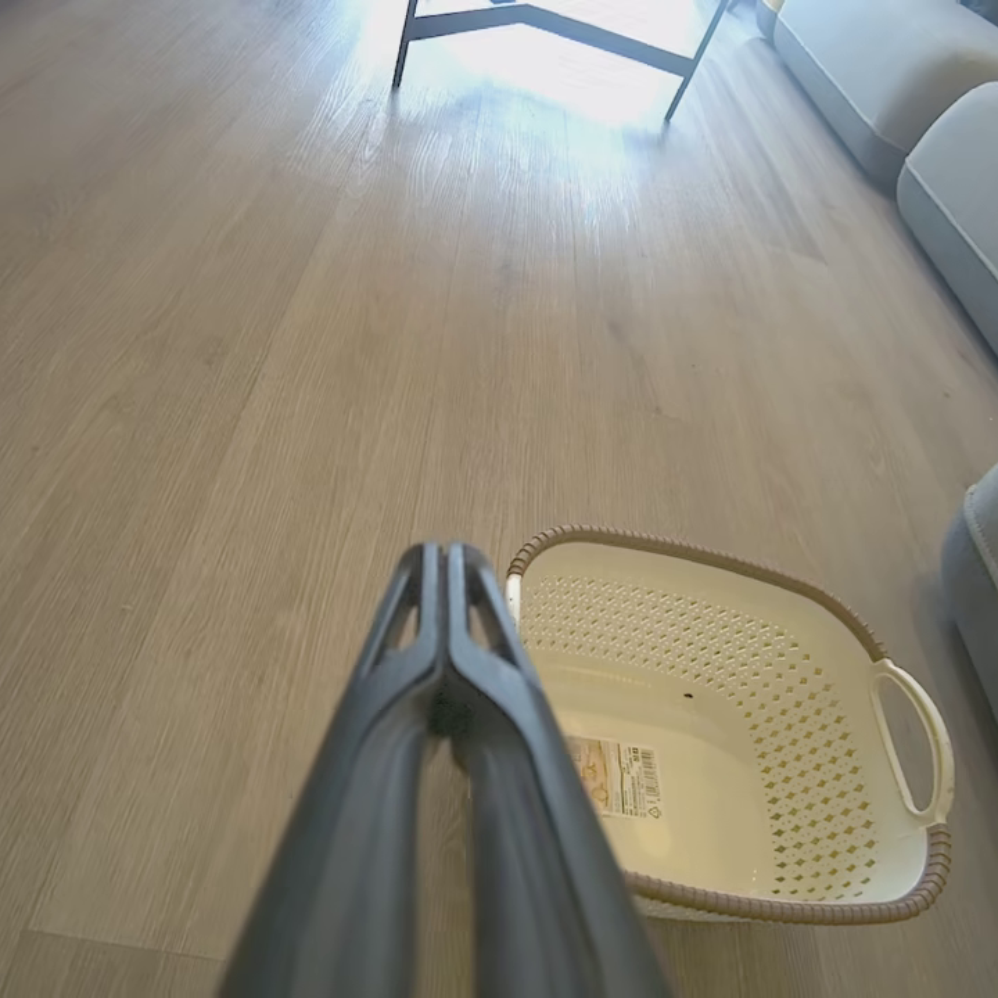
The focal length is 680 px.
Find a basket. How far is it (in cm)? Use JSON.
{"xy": [713, 670], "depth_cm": 58.0}
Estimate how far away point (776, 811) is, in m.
0.53
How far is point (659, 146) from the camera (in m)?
1.46
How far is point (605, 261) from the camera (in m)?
1.08
